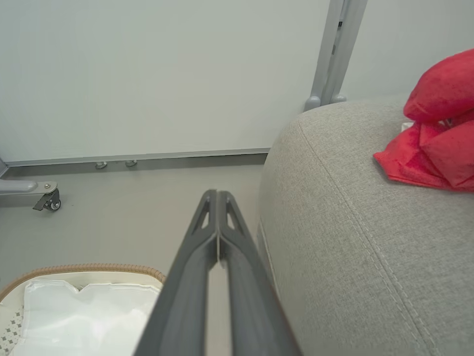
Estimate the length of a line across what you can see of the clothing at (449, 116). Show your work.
Real size ≈ 12.1 cm
Edges: (449, 57), (449, 190)
Size in the image = 190 - 57 = 133 px
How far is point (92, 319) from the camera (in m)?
0.422
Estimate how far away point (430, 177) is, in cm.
21.6
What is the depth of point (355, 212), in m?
0.236
